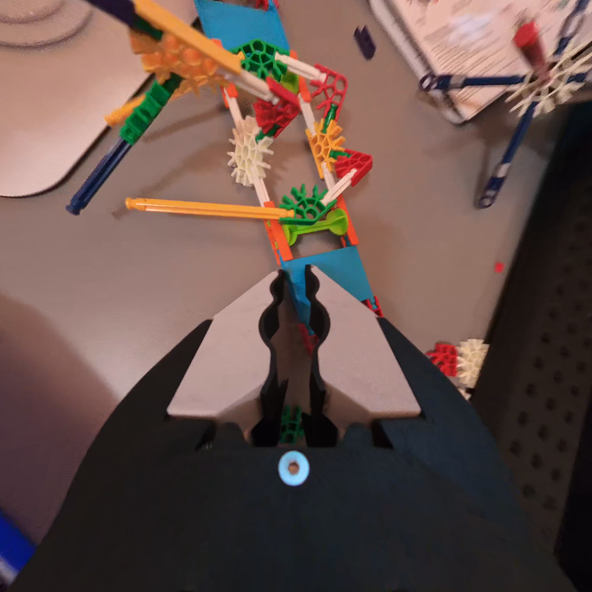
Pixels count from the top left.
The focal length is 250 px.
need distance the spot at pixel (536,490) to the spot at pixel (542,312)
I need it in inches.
5.0 in
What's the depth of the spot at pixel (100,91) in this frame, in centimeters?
15.2 cm
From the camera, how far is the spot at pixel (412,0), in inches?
8.0 in
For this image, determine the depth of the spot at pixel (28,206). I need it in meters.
0.139 m
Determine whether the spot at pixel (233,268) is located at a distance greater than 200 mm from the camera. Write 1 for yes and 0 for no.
0
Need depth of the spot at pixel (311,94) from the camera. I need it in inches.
6.9 in
